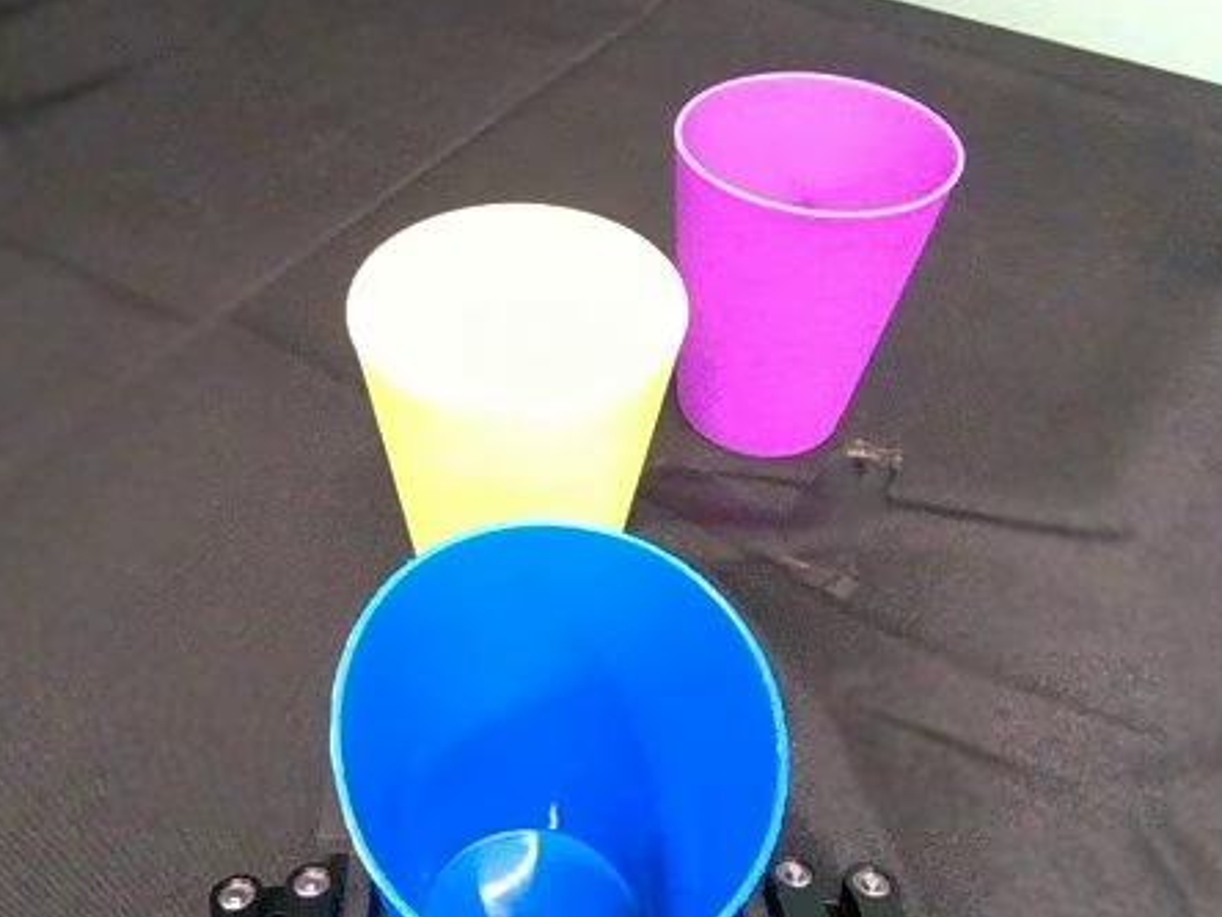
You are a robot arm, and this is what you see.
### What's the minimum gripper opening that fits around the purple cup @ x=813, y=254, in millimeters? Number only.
56

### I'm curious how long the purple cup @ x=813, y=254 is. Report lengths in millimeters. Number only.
93

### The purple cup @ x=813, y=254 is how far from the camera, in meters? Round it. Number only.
0.23

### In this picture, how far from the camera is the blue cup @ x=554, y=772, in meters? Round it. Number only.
0.19

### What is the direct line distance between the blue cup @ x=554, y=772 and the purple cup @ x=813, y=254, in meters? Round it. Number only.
0.12

